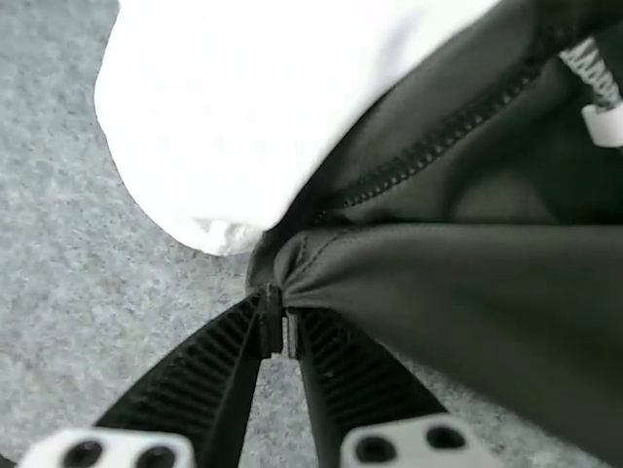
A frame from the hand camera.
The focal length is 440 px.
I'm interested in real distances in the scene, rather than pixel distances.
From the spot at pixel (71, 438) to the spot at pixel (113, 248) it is 3.8 inches.
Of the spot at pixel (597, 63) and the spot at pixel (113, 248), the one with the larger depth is the spot at pixel (113, 248).
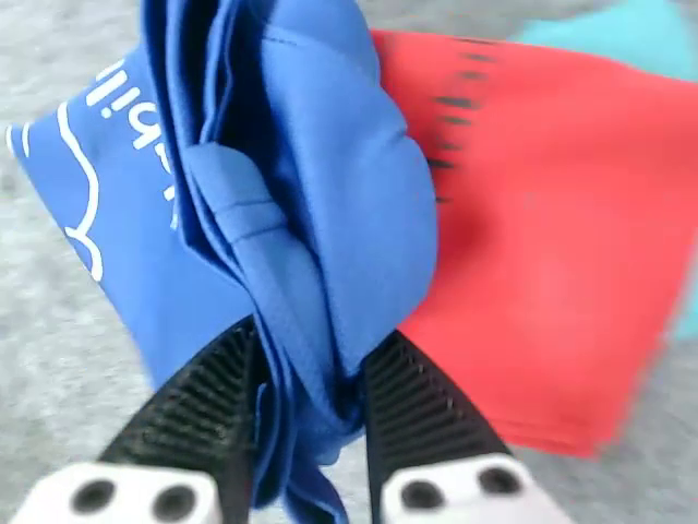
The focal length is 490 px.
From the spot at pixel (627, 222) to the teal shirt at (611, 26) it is 3.2 inches.
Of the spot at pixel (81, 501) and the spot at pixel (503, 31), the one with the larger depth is the spot at pixel (503, 31).
